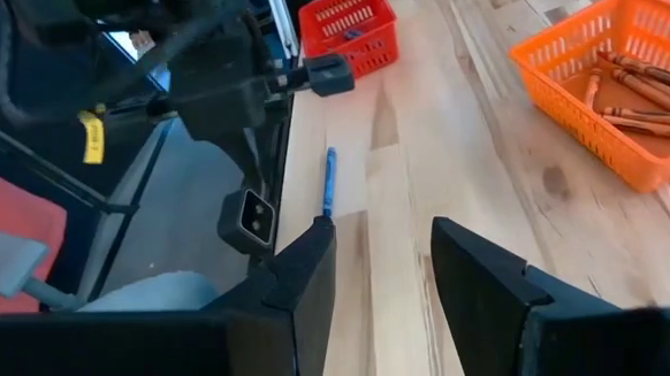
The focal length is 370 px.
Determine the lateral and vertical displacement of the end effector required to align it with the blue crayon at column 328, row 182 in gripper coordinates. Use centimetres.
left: 3.6; down: 8.9

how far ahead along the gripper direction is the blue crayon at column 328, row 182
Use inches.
9.9

